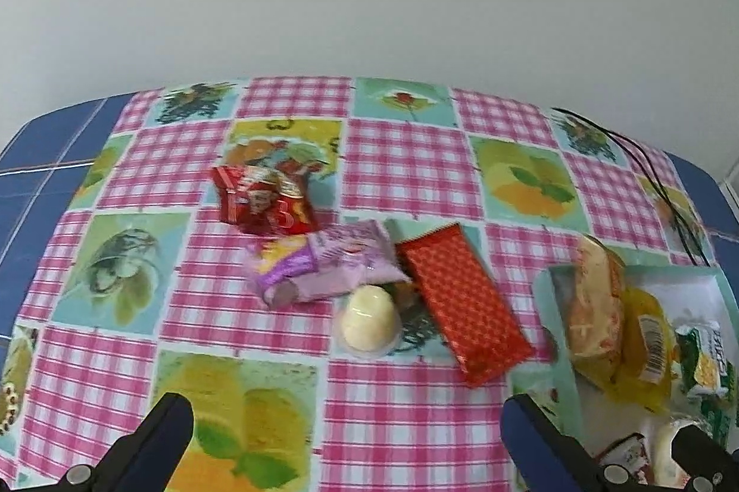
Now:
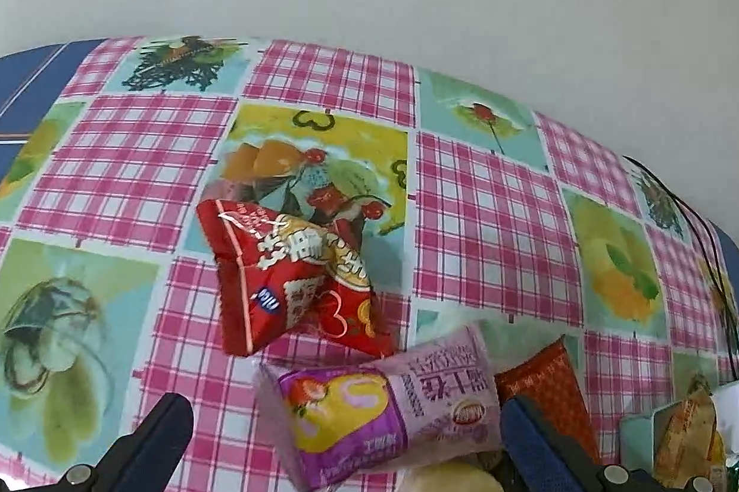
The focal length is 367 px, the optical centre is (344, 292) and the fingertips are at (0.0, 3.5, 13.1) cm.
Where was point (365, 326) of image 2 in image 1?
[300, 216]
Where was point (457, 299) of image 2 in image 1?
[373, 208]
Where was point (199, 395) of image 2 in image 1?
[213, 274]
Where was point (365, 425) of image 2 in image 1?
[292, 253]
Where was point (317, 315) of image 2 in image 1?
[271, 213]
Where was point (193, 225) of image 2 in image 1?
[209, 190]
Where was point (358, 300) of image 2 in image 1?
[295, 202]
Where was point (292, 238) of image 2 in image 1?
[254, 173]
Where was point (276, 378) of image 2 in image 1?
[252, 249]
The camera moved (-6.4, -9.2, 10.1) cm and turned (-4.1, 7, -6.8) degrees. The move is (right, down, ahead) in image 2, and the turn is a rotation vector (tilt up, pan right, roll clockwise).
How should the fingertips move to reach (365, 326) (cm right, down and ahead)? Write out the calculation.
Match in image 1: (300, 216)
Lens distortion: small
Without the rotation = (300, 216) rotated by (4.1, -7, 6.8) degrees = (264, 179)
Parallax in y = 179 - 326 = -147 px
Pixels from centre = 179 - 292 = -113 px
Depth = (focal length * move down - pixels from centre * move ahead) / parallax = (367 * (-9.2) - (-113) * 10.1) / (-147) = (-3376.4 - (-1141.3)) / (-147) = -2235.1 / (-147) = 15.2 cm
Right of the camera = (x - centre x) * depth / focal length = (365 - 344) * 15.2 / 367 = 0.9 cm
Down from the camera = (y - centre y) * depth / focal length = (326 - 292) * 15.2 / 367 = 1.4 cm
Offset = (right, down, depth) - fingertips = (0.9, 1.4, 15.2) - (0.0, 3.5, 13.1) = (0.9, -2.1, 2.1) cm
Between the fingers? no
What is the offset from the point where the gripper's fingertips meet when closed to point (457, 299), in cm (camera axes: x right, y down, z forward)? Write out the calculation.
Match in image 1: (373, 208)
Lens distortion: small
Without the rotation = (373, 208) rotated by (4.1, -7, 6.8) degrees = (340, 182)
Parallax in x = 340 - 457 = -117 px
Pixels from centre = 340 - 344 = -4 px
Depth = (focal length * move right - pixels from centre * move ahead) / parallax = (367 * (-6.4) - (-4) * 10.1) / (-117) = (-2348.8 - (-40.4)) / (-117) = -2308.4 / (-117) = 19.7 cm
Right of the camera ~ 6.3 cm
Down from the camera ~ 0.4 cm
Offset = (right, down, depth) - fingertips = (6.3, 0.4, 19.7) - (0.0, 3.5, 13.1) = (6.3, -3.1, 6.6) cm
Between the fingers? no
